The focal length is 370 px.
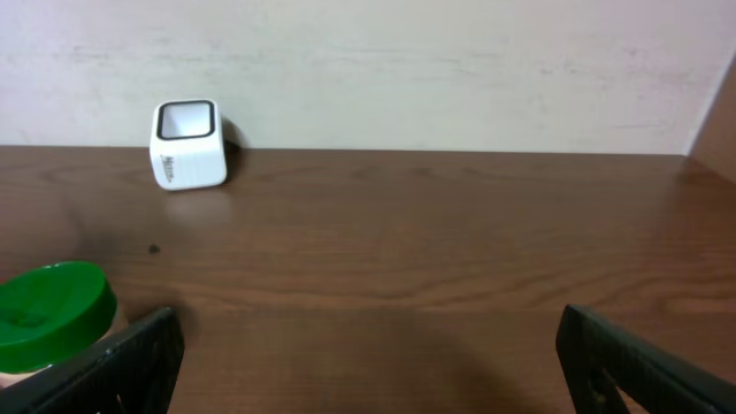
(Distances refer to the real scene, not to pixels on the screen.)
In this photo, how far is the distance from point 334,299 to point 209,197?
24.5 centimetres

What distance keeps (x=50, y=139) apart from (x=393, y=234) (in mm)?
600

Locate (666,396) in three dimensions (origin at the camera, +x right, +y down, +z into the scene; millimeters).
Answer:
(51, 32, 62)

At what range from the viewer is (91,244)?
38.6 centimetres

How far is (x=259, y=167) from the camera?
0.551 m

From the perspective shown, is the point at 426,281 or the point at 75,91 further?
the point at 75,91

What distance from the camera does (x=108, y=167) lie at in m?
0.542

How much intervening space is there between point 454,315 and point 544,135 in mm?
417

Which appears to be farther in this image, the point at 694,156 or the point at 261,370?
the point at 694,156

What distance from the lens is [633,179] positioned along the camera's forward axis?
0.536 m

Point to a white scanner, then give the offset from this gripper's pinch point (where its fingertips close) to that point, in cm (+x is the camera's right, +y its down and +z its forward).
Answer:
[189, 144], offset (-22.0, -11.2, 37.2)

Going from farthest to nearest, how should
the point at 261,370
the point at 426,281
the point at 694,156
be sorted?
the point at 694,156
the point at 426,281
the point at 261,370

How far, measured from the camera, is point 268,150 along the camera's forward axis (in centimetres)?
60.7

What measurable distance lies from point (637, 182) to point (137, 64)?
74.8 centimetres

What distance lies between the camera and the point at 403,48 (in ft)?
1.759

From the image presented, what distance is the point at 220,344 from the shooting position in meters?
0.284

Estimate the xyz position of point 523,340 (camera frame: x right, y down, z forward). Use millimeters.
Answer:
(124, 106, 290)

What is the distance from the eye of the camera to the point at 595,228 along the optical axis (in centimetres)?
42.7
